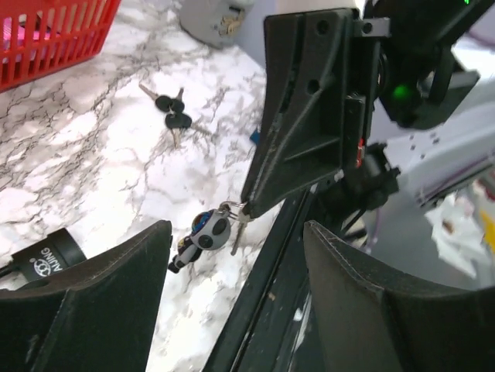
**How does the panda charm located at (210, 228) compare with the key located at (162, 101) in distance from the camera? Answer closer or farther.**
closer

**To reach where the panda charm located at (210, 228) sits, must the marble located at (91, 167) move closer to the camera or farther from the camera?**
closer

**For the marble located at (91, 167), the stationary target, which direction must the panda charm located at (210, 228) be moved horizontally in the image?**
left

**The gripper stays where it is. In which sideways direction in the picture should the key located at (162, 101) be moved to line up with it?**
right

**Which way in the image, up or down, should the robot move the panda charm located at (210, 228) to put it at the key located at (162, 101)?**
up

**Considering only the image's vertical axis, to reach the marble located at (91, 167), which way does the panda charm located at (210, 228) need to move?**
up

